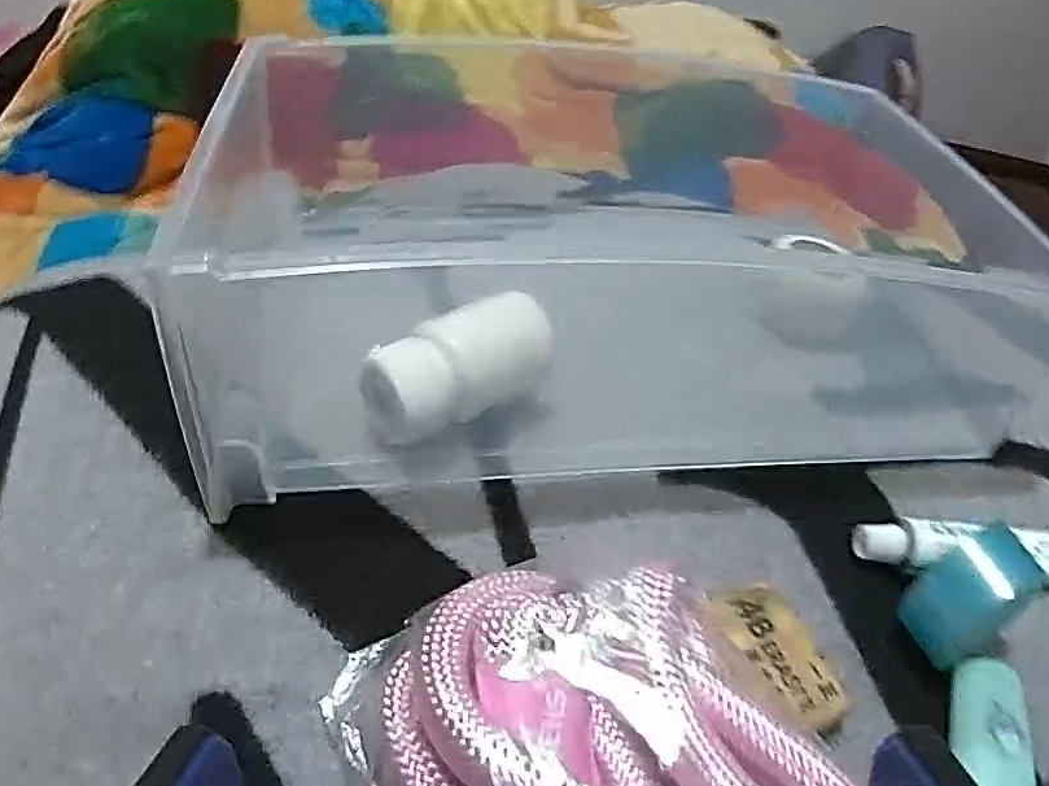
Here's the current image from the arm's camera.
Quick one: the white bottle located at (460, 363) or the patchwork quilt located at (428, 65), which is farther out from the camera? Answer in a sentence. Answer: Between the patchwork quilt located at (428, 65) and the white bottle located at (460, 363), the greater distance from the camera belongs to the patchwork quilt.
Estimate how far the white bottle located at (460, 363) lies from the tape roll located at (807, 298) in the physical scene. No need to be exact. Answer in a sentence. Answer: Going straight from the tape roll located at (807, 298) to the white bottle located at (460, 363) covers 3 inches.
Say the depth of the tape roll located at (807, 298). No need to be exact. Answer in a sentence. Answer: The picture puts the tape roll located at (807, 298) at a depth of 7 inches.
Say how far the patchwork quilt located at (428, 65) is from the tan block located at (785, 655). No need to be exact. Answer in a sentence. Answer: The distance of the patchwork quilt located at (428, 65) from the tan block located at (785, 655) is about 9 inches.
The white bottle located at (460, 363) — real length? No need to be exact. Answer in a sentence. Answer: Based on the photo, the length of the white bottle located at (460, 363) is estimated at 2 inches.
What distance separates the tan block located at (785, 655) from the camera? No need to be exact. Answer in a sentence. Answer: Relative to the camera, the tan block located at (785, 655) sits at a depth of 7 inches.
